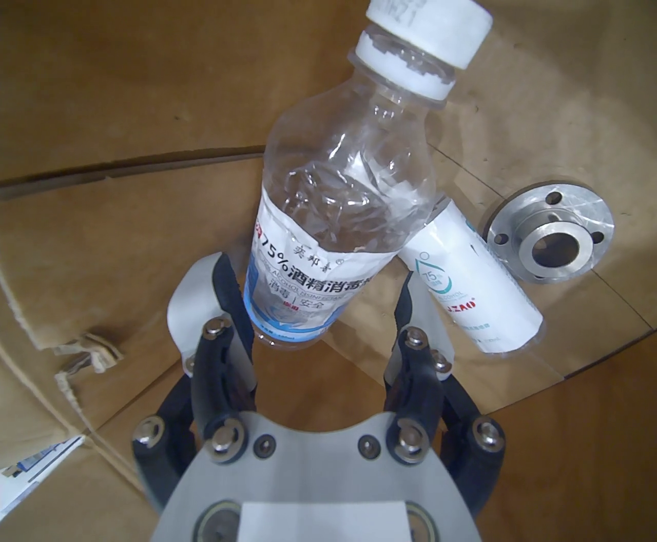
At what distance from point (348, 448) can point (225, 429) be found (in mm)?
31

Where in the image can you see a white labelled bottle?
(477, 292)

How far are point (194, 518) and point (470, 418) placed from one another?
7.9 cm

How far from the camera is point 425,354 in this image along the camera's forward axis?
0.279ft

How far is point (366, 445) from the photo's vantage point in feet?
0.20

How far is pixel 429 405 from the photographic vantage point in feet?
0.23

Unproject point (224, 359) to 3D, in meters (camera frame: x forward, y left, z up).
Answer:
(0.084, 0.033, -0.030)

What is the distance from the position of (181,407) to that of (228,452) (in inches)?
1.29

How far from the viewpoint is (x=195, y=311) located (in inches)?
3.81

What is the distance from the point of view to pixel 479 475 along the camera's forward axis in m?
0.06

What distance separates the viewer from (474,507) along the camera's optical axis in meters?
0.06

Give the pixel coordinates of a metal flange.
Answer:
(551, 238)

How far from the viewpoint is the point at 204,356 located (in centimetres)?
8.0

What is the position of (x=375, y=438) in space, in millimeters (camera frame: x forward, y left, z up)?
(61, -14, -42)

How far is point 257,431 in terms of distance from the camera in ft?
0.20

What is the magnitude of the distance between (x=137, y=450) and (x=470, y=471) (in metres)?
0.09

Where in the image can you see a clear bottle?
(339, 205)
